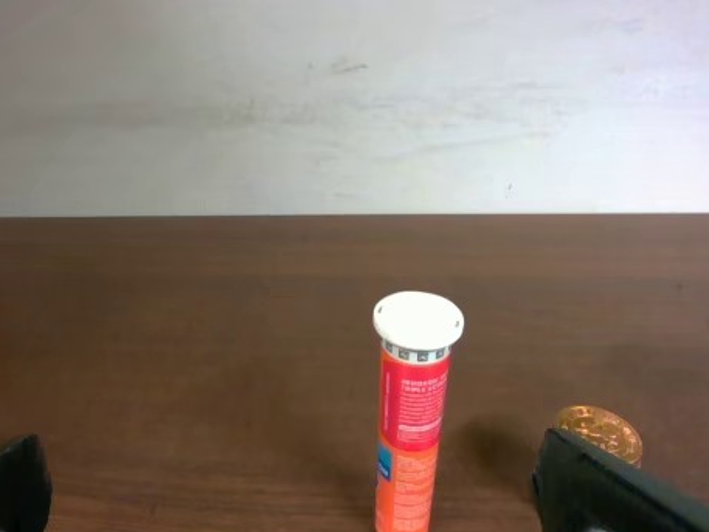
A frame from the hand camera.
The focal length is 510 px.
Q1. Is the white cap inside 0.05 meters of the manipulator's finger tips?
[a] Yes
[b] No
A1. b

